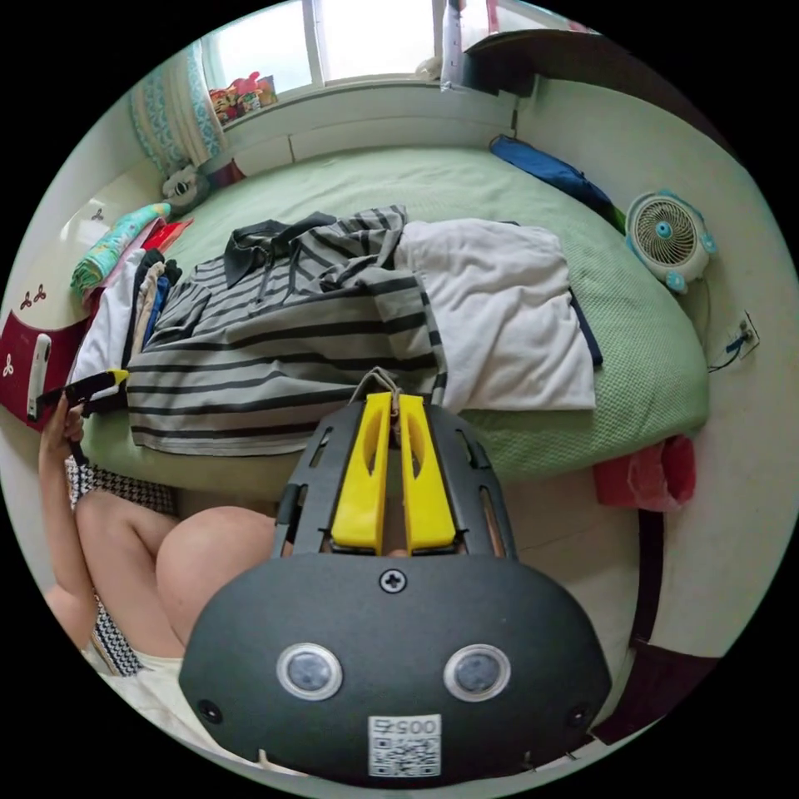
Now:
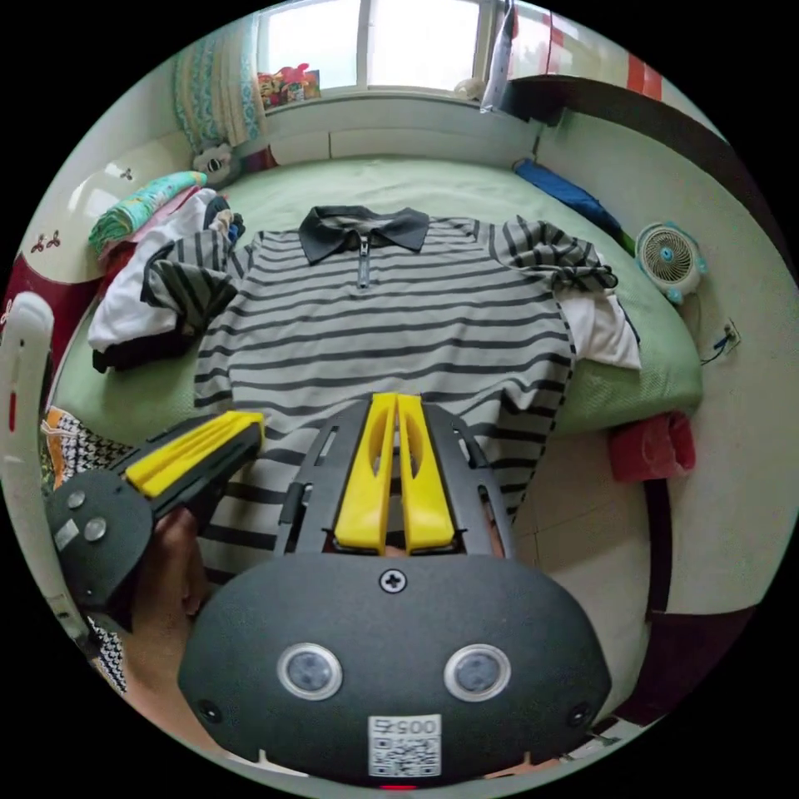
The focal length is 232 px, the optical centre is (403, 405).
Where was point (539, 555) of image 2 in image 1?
hidden
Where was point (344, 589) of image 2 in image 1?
on the gripper
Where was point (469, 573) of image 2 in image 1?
on the gripper
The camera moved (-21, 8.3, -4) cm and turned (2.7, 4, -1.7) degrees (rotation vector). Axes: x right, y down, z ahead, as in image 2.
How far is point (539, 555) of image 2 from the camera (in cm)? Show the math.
In image 1: hidden, so can't triangulate
Depth ≈ 57.5 cm
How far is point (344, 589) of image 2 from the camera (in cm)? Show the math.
In image 1: it moves with the camera, so can't triangulate
Depth ≈ 4.2 cm
